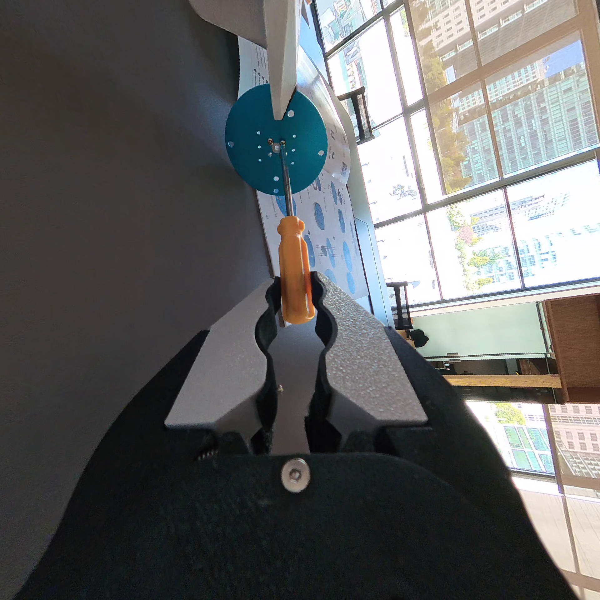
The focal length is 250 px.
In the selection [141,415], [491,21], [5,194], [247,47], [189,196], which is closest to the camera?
[141,415]

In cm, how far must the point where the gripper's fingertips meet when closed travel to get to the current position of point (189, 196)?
9.1

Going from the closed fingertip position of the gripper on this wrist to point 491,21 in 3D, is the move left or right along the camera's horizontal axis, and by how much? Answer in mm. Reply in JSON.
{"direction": "right", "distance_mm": 1988}

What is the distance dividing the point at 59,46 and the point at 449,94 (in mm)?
3991

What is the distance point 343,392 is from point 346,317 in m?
0.035

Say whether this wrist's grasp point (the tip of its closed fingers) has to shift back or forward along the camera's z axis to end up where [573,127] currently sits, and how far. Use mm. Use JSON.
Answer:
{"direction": "forward", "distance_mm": 2267}

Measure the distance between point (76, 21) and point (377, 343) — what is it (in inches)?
8.28

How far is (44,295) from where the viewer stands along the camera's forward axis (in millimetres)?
99

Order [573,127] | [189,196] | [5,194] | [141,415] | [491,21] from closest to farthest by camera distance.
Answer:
[141,415], [5,194], [189,196], [573,127], [491,21]

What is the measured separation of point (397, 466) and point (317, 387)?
0.126 ft

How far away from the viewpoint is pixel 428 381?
2.93 inches

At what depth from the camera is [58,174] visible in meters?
0.109

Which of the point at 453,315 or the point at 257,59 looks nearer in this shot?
the point at 257,59

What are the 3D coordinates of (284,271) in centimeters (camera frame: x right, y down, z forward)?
(-0.9, -1.6, 14.2)

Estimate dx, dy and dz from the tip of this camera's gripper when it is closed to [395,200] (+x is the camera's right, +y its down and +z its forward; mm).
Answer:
(1274, -1309, 3192)

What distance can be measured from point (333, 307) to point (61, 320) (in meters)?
0.112

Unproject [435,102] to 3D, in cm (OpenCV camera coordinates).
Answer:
(159.6, -231.7, 296.0)

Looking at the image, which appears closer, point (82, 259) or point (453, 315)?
point (82, 259)

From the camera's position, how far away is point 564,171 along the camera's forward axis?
98.24 inches

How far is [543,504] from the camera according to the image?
2.887m

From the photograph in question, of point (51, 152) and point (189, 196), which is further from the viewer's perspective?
point (189, 196)

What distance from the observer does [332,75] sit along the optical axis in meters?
3.528

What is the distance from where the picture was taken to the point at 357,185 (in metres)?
0.561

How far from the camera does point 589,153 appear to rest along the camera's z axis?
7.777ft

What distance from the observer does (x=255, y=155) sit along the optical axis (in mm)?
200

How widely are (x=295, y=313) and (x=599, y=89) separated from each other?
394.5 centimetres

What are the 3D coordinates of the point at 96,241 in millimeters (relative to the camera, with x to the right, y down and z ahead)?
(-95, -27, 117)
